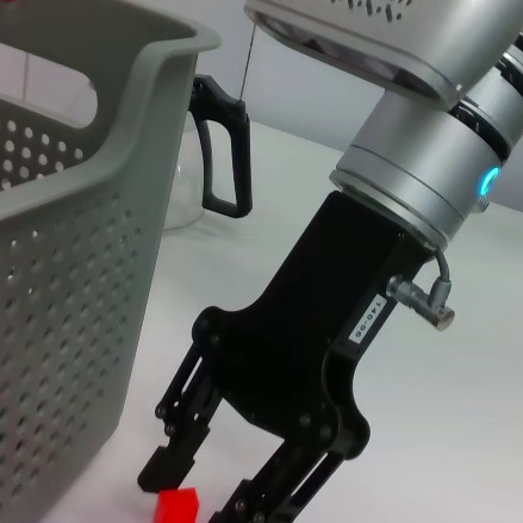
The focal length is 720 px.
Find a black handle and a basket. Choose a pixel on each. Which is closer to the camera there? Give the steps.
Black handle: at (212, 105), depth: about 54.1 cm
Basket: at (50, 219), depth: about 22.0 cm
Depths: 22.0 < 54.1
Closer to the camera: basket
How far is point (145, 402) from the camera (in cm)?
38.0
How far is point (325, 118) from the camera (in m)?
0.93
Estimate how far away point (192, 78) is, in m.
0.28
